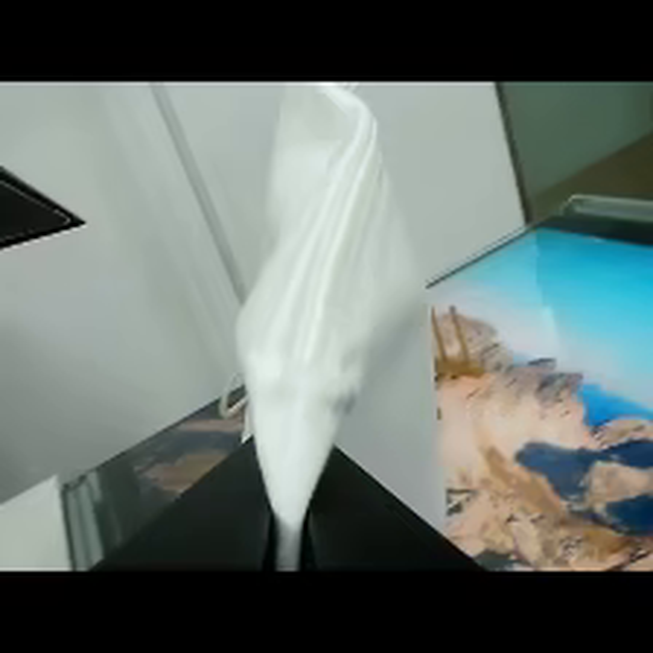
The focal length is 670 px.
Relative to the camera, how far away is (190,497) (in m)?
0.161

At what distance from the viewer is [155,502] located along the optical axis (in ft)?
3.217
